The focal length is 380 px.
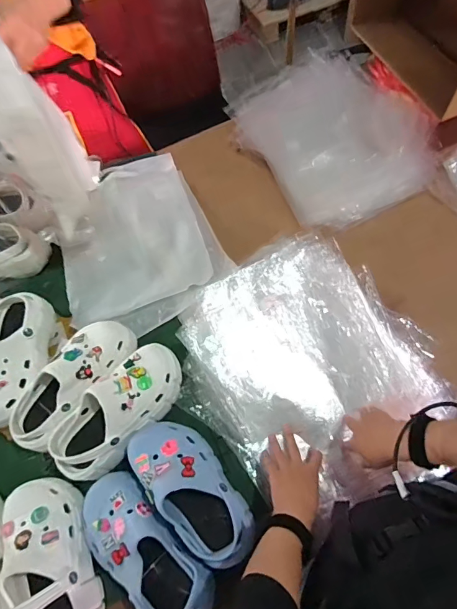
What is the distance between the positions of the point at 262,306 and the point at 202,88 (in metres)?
0.958

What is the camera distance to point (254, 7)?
1868 mm

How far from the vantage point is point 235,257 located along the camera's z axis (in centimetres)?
91.8

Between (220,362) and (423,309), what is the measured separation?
16.15 inches

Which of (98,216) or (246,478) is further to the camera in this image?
(98,216)

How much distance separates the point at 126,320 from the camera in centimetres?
79.9

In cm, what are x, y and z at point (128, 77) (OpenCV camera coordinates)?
(-30.3, -71.0, 121.2)

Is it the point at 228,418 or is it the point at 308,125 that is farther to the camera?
the point at 308,125

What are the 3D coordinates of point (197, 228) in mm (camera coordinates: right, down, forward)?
(-64, -170, 857)

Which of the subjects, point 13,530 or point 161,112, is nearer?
point 13,530

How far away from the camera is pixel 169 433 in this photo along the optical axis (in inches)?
25.44

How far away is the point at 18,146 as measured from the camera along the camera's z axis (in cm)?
60.7

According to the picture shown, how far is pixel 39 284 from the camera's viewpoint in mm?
863

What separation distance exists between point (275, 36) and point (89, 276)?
1.735m

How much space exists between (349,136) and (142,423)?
0.748 m

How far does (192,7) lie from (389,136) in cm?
75.4

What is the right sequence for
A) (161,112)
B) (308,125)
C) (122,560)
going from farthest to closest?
1. (161,112)
2. (308,125)
3. (122,560)

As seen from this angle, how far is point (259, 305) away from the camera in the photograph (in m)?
0.714

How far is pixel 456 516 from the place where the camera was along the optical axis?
375mm

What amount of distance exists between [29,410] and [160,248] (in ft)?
1.276

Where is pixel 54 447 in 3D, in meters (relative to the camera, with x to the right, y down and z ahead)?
(-0.274, 0.229, 0.660)

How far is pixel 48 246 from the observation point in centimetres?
85.2

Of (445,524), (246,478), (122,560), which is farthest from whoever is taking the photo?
(246,478)
